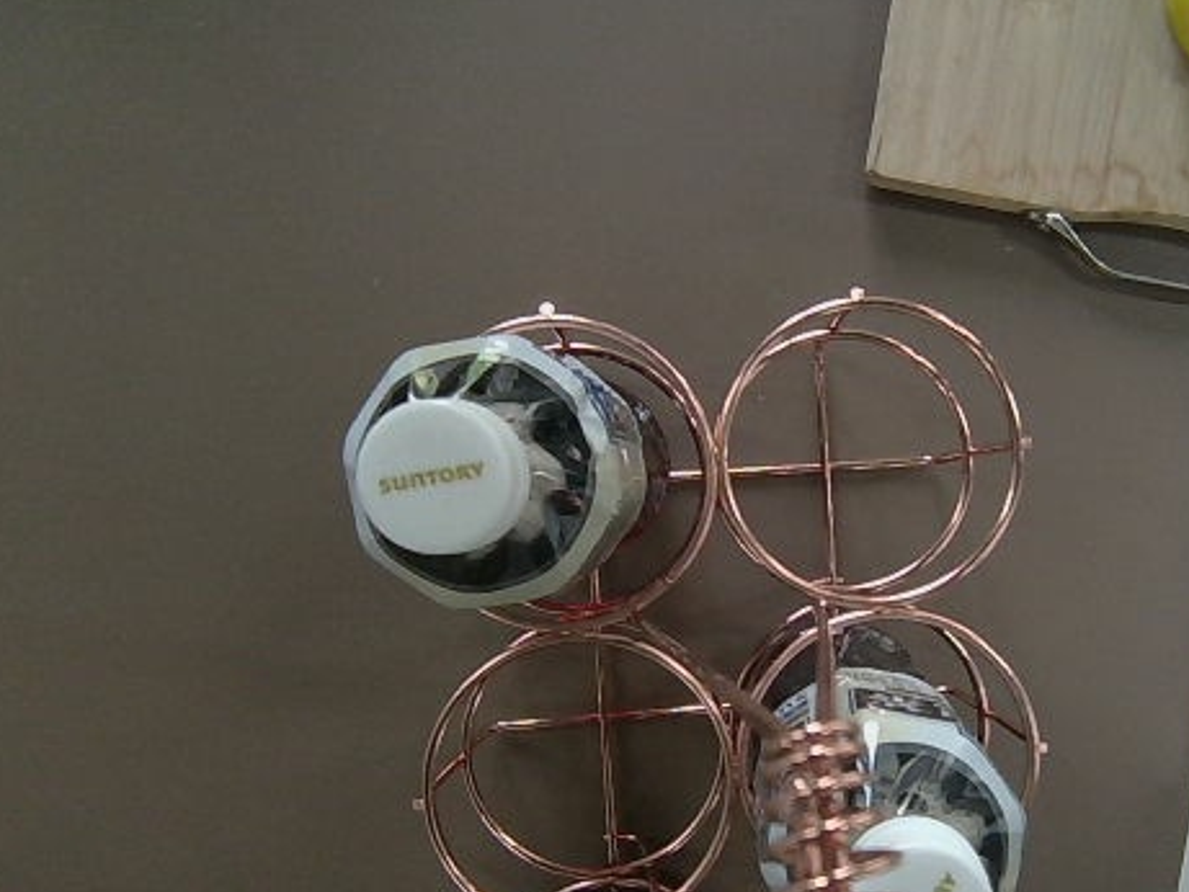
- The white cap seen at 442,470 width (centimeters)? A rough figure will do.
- 3 cm
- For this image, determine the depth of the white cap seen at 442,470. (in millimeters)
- 237 mm
